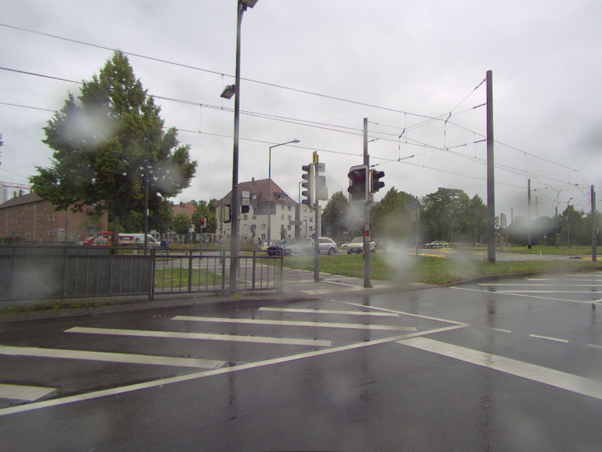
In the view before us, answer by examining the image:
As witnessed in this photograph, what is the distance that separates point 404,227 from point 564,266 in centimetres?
6499

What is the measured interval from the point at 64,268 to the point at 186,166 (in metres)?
23.8

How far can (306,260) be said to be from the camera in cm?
1974

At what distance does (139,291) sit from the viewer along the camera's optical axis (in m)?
7.02

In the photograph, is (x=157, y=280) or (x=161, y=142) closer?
(x=157, y=280)

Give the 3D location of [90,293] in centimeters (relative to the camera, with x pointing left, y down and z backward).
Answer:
(372, 115, -659)

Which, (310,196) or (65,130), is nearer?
(310,196)

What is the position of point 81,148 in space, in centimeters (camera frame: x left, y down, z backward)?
(1507, -513, -2567)

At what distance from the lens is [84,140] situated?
85.7 feet

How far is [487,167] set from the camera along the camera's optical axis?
1670 cm

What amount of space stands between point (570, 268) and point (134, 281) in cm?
1501

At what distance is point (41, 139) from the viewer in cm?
2612

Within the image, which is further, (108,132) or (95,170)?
(95,170)

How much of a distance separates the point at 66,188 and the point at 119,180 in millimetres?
3560

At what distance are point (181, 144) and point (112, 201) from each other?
693cm

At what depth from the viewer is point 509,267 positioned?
1250cm

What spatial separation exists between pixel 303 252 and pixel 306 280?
15192 mm

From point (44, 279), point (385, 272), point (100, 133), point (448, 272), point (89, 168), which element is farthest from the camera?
point (89, 168)

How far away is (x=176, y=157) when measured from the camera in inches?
1176

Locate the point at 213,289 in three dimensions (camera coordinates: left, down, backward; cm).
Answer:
(183, 129, -780)

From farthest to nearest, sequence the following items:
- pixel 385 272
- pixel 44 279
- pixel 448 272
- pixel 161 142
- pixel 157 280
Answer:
1. pixel 161 142
2. pixel 385 272
3. pixel 448 272
4. pixel 157 280
5. pixel 44 279

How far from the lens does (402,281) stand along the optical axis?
10421 millimetres

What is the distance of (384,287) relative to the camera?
374 inches
